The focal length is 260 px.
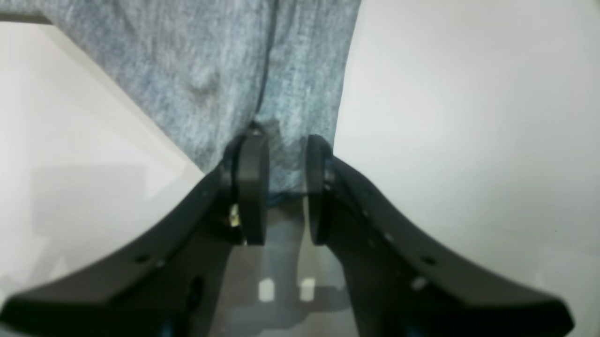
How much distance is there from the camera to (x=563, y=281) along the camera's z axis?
0.149m

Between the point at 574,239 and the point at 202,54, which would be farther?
the point at 574,239

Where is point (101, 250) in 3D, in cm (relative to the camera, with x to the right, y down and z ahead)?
(-9.2, 3.8, 11.8)

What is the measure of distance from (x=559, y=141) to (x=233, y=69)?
0.175 meters

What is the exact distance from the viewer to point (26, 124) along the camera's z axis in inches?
4.33

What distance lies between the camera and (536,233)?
144 mm

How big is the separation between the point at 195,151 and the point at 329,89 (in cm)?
6.5

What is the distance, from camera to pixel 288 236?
12.7 cm

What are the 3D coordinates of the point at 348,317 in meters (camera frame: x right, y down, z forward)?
(0.025, 0.078, 0.134)

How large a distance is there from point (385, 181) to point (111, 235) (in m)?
0.133

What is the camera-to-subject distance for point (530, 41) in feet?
0.434

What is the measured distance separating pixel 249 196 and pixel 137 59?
76mm

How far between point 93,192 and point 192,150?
5.2cm

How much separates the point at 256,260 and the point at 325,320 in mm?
48

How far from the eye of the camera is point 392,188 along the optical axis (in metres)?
0.131

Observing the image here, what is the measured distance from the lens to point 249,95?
0.349 feet

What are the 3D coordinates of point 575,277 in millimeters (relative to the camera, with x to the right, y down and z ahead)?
(164, 65, 150)

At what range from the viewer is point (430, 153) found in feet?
0.432

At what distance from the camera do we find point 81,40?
98 mm
